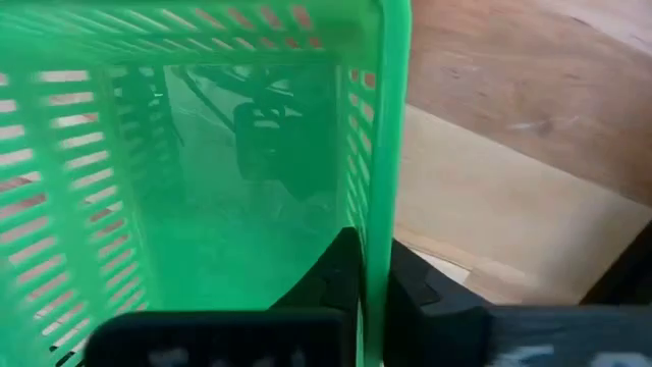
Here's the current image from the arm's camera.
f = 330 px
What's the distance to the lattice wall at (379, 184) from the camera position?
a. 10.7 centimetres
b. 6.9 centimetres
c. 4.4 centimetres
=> b
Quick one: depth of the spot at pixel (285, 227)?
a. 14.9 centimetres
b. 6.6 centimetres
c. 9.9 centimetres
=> a
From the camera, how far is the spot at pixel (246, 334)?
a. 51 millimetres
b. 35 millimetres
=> b
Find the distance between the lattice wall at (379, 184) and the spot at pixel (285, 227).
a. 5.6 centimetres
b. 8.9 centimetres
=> b
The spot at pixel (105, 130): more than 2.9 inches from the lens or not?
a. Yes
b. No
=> a
